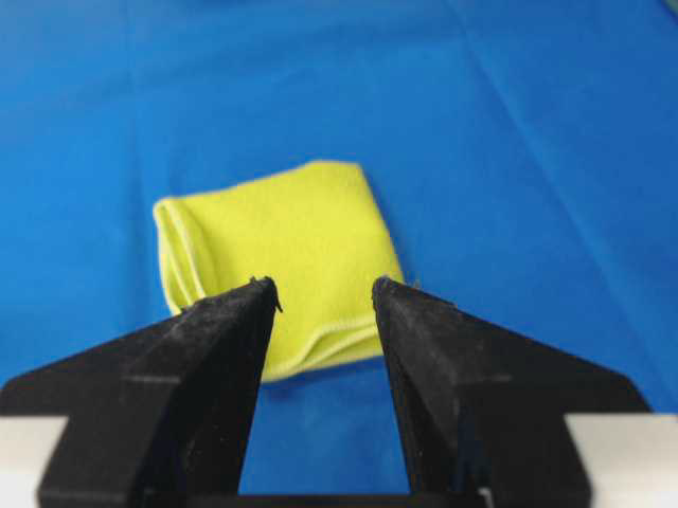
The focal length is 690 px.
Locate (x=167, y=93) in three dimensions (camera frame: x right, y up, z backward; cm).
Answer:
(-13.1, 13.4, -54.0)

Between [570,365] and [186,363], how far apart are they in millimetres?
51

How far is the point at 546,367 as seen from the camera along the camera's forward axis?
9.0 centimetres

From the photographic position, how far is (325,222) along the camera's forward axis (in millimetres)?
433

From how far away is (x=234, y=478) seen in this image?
120mm

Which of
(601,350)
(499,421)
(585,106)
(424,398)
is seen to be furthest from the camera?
(585,106)

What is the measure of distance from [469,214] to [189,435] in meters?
0.36

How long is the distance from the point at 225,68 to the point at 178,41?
0.06m

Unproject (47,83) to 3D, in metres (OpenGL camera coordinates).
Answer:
(-0.236, 0.149, -0.564)

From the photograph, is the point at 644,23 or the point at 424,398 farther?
the point at 644,23

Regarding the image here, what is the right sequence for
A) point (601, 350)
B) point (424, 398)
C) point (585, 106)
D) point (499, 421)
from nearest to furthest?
point (499, 421), point (424, 398), point (601, 350), point (585, 106)

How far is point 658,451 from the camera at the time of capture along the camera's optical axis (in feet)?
0.25

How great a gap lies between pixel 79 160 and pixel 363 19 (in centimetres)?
26.0

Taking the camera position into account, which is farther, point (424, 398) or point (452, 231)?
point (452, 231)

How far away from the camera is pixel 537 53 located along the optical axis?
0.53 metres

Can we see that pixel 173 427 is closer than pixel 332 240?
Yes

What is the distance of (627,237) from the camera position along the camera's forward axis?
16.20 inches

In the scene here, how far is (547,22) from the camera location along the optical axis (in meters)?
0.56

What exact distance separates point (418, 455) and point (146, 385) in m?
0.05

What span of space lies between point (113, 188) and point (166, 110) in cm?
8.5

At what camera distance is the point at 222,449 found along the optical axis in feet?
0.39

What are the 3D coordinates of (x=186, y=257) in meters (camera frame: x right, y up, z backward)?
(-0.088, 0.004, -0.411)

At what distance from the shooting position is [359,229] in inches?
16.83
